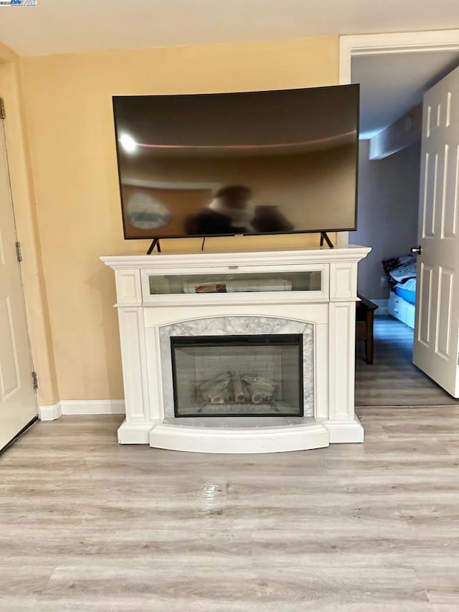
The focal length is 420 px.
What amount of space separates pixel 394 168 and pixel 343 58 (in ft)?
11.3

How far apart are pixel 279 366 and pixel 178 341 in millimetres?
612

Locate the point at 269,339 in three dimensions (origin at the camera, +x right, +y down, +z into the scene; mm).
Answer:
(229, 194, 2404)

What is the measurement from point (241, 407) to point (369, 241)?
3966 millimetres

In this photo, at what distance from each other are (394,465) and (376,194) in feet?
14.1

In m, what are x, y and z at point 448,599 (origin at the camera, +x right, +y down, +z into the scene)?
(0.71, 0.95, 1.36)

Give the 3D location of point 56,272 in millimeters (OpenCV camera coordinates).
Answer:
(-1140, -222, 2750)

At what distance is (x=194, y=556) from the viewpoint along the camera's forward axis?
5.17ft

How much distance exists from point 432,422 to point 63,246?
101 inches

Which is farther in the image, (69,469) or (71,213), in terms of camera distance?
(71,213)

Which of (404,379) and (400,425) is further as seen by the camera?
(404,379)

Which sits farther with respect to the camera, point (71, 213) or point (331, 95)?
point (71, 213)

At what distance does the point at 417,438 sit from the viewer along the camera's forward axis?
2.38m

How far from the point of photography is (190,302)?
2352 mm

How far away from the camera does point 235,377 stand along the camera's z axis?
252 cm

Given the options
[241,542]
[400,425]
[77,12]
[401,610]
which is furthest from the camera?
[400,425]

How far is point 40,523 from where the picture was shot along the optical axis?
5.92ft

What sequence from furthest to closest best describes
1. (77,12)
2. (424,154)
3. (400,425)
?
(424,154)
(400,425)
(77,12)

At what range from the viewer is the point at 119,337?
281cm

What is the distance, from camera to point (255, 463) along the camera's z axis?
2.20m

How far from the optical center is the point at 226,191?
2312mm

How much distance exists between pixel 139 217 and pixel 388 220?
14.0ft

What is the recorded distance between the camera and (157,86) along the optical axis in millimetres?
2533
